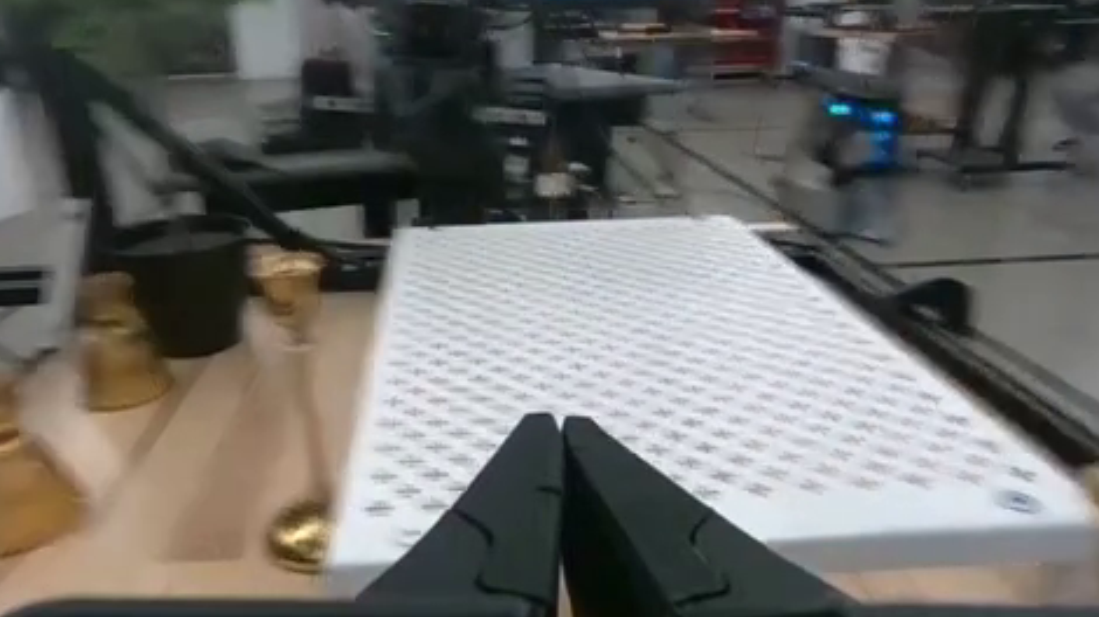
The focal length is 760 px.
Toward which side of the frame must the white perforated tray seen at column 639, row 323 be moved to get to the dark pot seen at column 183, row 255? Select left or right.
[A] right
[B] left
B
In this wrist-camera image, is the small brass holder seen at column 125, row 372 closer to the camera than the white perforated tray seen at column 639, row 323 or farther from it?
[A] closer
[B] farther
B
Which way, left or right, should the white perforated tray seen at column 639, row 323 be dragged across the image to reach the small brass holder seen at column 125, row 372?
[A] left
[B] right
A
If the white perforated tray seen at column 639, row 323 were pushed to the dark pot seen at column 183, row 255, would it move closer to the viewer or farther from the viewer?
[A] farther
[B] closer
A
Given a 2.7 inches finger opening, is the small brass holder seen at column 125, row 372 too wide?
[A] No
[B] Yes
A
